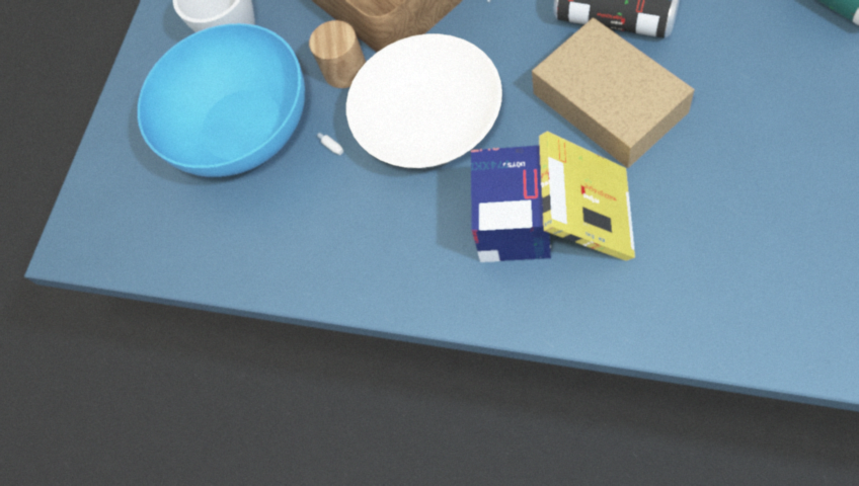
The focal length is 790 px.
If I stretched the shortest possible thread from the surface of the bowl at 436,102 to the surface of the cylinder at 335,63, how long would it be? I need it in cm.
2.0cm

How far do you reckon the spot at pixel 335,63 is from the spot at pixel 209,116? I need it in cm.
17.9cm

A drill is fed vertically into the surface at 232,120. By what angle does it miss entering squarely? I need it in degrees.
0°

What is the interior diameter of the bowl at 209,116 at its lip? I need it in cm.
18.9cm

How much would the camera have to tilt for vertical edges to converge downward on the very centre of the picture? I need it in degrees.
26°

